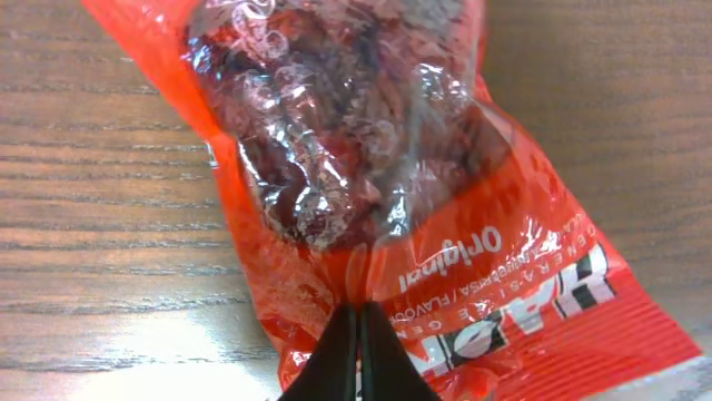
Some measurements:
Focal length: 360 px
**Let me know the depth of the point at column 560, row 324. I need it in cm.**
11.7 centimeters

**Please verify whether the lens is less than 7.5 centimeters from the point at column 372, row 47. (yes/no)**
no

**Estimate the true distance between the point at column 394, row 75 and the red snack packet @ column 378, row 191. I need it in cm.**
3.7 centimeters

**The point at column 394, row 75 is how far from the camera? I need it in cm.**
11.5 centimeters

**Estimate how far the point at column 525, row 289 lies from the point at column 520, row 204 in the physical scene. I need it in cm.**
2.6 centimeters

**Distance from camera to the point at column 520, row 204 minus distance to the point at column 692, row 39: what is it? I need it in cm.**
-3.4 centimeters

